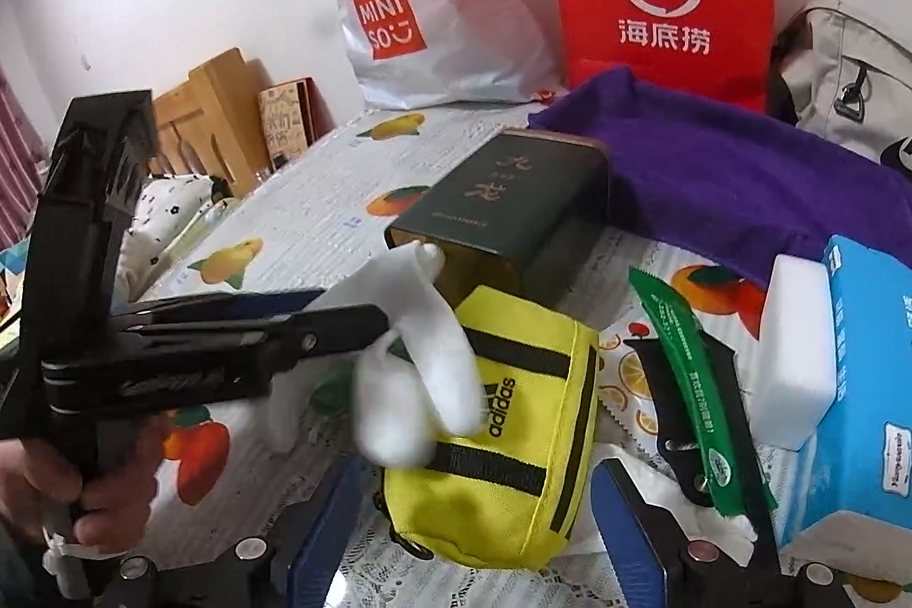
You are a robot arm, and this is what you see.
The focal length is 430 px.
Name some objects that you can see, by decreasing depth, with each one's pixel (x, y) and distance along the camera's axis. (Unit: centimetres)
dark green box: [521, 215]; 18.9 cm
green sachet: [677, 329]; 18.1 cm
white tissue: [421, 377]; 14.7 cm
yellow adidas pouch: [509, 495]; 13.4 cm
white tissue: [736, 537]; 13.4 cm
white sponge: [796, 376]; 13.3 cm

